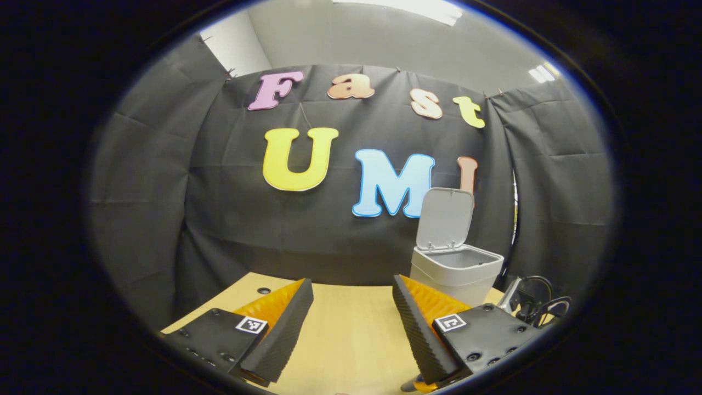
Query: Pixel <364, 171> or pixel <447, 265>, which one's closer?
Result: pixel <447, 265>
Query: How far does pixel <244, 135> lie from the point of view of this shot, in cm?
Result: approx. 73.7cm
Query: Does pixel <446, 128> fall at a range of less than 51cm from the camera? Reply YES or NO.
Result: NO
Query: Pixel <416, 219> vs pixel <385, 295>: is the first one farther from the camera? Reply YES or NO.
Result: YES
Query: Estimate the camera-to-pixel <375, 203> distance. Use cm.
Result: approx. 77.1cm
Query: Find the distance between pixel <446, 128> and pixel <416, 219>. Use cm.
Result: approx. 65.0cm
